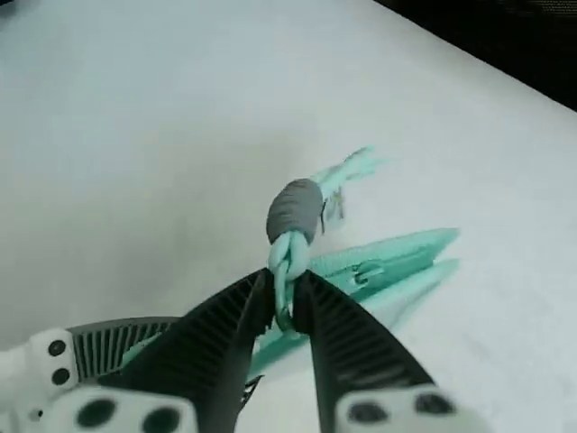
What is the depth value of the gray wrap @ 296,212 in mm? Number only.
145

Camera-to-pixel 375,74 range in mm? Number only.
404

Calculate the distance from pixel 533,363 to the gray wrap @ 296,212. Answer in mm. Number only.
281

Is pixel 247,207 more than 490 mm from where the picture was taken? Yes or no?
No.

